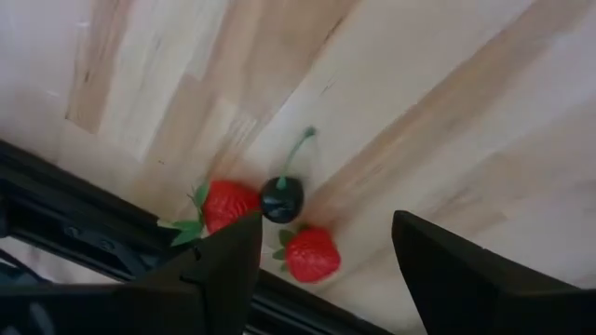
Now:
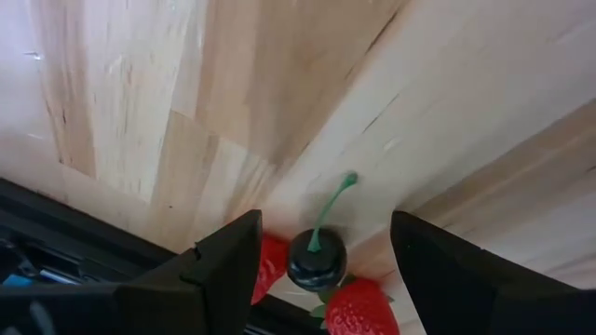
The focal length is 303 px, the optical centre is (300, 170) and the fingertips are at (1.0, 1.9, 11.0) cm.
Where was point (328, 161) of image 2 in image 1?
[295, 117]
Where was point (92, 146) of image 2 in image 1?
[104, 103]
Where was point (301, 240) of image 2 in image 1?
[270, 184]
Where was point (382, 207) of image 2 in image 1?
[331, 156]
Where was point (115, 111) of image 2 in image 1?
[137, 71]
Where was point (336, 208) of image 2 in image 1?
[297, 158]
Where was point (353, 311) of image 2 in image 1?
[307, 246]
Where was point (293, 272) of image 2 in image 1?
[265, 206]
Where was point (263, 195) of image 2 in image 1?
[244, 147]
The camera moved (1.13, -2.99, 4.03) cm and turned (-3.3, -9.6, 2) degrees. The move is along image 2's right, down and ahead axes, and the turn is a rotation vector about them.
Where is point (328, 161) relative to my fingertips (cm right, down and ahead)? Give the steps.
In image 1: (295, 117)
Lens distortion: small
Corrected for the turn = (295, 117) rotated by (3.3, 9.6, -2) degrees = (344, 97)
Shift in y = 97 - 161 = -64 px
Pixels from centre = 97 - 170 = -73 px
Depth = (focal length · move down - pixels from centre · move ahead) / shift = (303 · (-2.99) - (-73) · 4.03) / (-64) = (-905.97 - (-294.19)) / (-64) = -611.78 / (-64) = 9.6 cm
Right of the camera = (x - centre x) · depth / focal length = (328 - 300) · 9.6 / 303 = 0.9 cm
Down from the camera = (y - centre y) · depth / focal length = (161 - 170) · 9.6 / 303 = -0.3 cm
From the fingertips = (right, down, depth) - fingertips = (0.9, -0.3, 9.6) - (1.0, 1.9, 11.0) = (-0.1, -2.2, -1.4) cm
Would the fingertips close on that exact spot? no
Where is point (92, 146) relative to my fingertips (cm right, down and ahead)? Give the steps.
In image 1: (104, 103)
Lens distortion: small
Corrected for the turn = (104, 103) rotated by (3.3, 9.6, -2) degrees = (165, 97)
Shift in x = 165 - 92 = 73 px
Pixels from centre = 165 - 300 = -135 px
Depth = (focal length · move right - pixels from centre · move ahead) / shift = (303 · 1.13 - (-135) · 4.03) / 73 = (342.39 - (-544.05)) / 73 = 886.44 / 73 = 12.1 cm
Right of the camera = (x - centre x) · depth / focal length = (92 - 300) · 12.1 / 303 = -8.3 cm
Down from the camera = (y - centre y) · depth / focal length = (146 - 170) · 12.1 / 303 = -1.0 cm
From the fingertips = (right, down, depth) - fingertips = (-8.3, -1.0, 12.1) - (1.0, 1.9, 11.0) = (-9.3, -2.9, 1.1) cm
Would the fingertips close on that exact spot? no
